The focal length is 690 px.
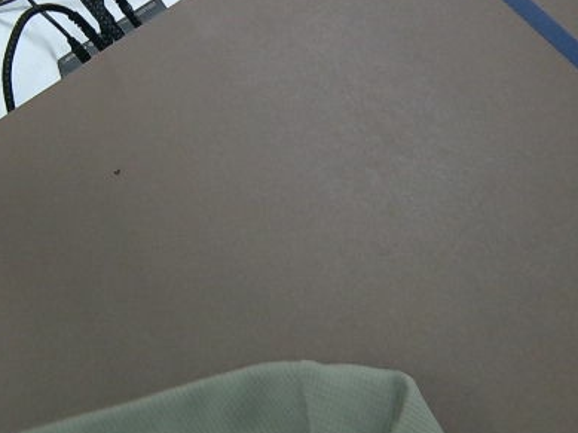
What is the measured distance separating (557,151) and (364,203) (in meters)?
0.087

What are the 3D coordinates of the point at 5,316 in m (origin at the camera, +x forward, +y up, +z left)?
(0.338, -0.048, 0.137)

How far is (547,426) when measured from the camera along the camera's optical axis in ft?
0.847

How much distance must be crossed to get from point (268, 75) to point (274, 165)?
55mm

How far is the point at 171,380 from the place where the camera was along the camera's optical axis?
30.2 centimetres

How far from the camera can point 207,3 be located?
38.7 cm

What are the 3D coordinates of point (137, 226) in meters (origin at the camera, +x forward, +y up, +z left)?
(0.339, -0.005, 0.074)

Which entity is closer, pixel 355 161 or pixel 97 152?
pixel 355 161

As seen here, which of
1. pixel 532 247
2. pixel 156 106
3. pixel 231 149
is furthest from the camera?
pixel 156 106

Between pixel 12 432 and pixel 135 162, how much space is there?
0.449ft

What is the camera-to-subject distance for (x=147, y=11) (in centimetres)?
52.3

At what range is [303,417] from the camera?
0.897 feet

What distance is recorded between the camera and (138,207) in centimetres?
34.3

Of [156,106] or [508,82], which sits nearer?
[508,82]

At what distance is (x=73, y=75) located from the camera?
0.391m

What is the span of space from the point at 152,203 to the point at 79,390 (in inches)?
3.64

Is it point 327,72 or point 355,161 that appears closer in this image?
point 355,161

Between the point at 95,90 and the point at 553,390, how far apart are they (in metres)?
0.276

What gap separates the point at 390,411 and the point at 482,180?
10.8 centimetres

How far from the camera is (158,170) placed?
349mm

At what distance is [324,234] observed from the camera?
31.1cm

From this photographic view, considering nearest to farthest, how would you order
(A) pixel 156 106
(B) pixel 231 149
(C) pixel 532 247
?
(C) pixel 532 247
(B) pixel 231 149
(A) pixel 156 106

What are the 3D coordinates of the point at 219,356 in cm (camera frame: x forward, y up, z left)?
(30.0, -6.0, 3.0)
